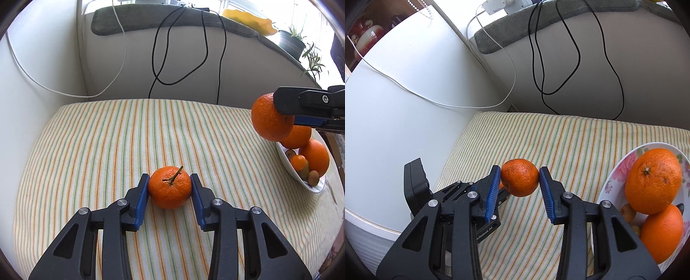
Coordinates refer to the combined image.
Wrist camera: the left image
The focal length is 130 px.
Of the striped tablecloth near x=129, y=140 and the stemmed mandarin near x=170, y=188, which lies nearer to the camera?
the stemmed mandarin
Test: the stemmed mandarin near x=170, y=188 width greater than 0.7 inches?
yes
